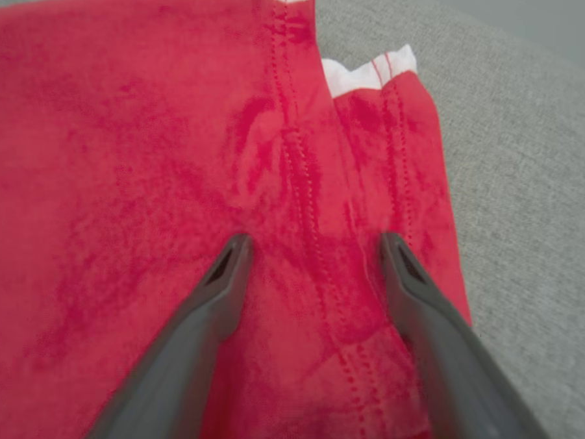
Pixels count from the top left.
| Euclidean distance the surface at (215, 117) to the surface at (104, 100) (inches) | 1.6 |
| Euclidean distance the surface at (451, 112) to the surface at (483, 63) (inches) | 1.7 |
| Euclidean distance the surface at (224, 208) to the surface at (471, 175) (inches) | 3.9 |
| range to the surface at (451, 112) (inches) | 5.6 |
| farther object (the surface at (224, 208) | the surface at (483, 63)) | surface at (483, 63) |
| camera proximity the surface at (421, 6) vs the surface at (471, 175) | surface at (471, 175) |
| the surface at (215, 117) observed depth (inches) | 4.8 |
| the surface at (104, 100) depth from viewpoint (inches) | 4.7 |
